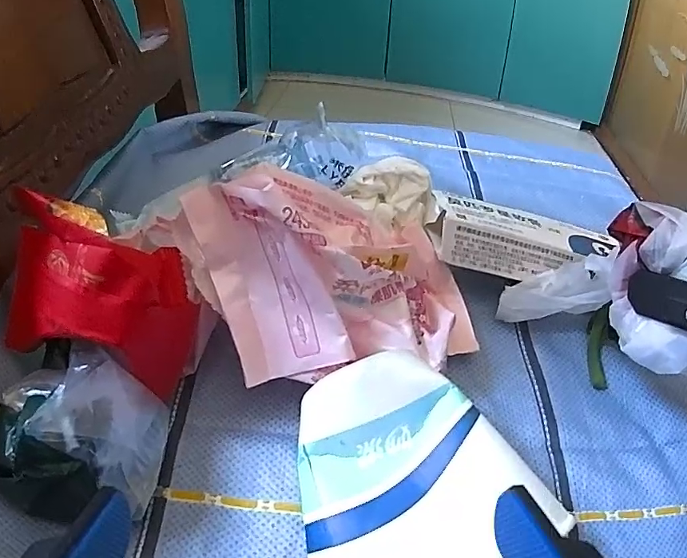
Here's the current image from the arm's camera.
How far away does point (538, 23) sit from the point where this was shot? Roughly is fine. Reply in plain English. Around 1477 millimetres.
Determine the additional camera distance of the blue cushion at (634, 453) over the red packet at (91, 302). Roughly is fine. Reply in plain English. The blue cushion at (634, 453) sits 35 millimetres further back.
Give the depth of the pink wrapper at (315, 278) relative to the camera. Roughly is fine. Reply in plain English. Close to 184 millimetres.
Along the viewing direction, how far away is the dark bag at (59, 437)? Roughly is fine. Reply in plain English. About 127 millimetres from the camera.
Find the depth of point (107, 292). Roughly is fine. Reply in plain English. It's roughly 153 millimetres from the lens.
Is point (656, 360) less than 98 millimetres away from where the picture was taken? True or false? false
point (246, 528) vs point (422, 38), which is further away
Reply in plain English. That's point (422, 38).
